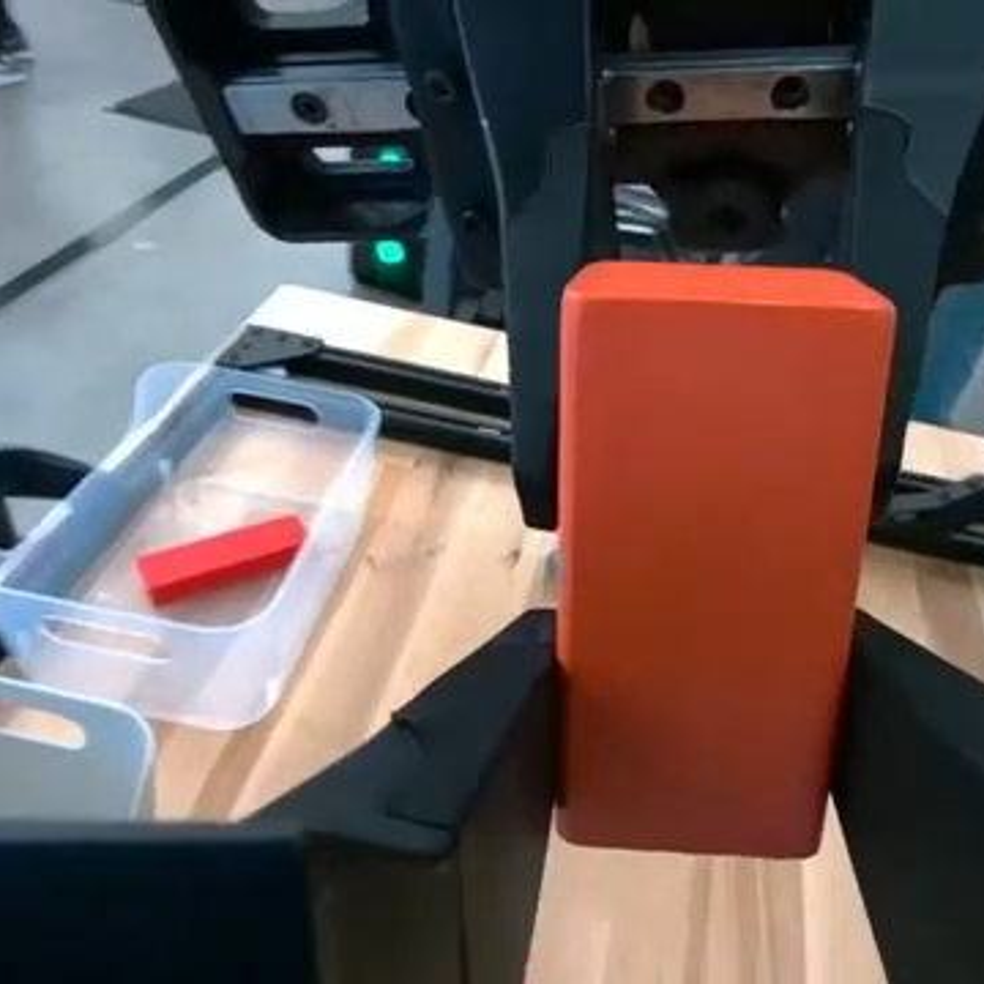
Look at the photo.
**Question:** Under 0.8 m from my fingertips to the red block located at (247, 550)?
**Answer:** Yes.

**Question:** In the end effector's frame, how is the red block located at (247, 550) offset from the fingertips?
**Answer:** Left by 0.220 m / down by 0.143 m / forward by 0.364 m.

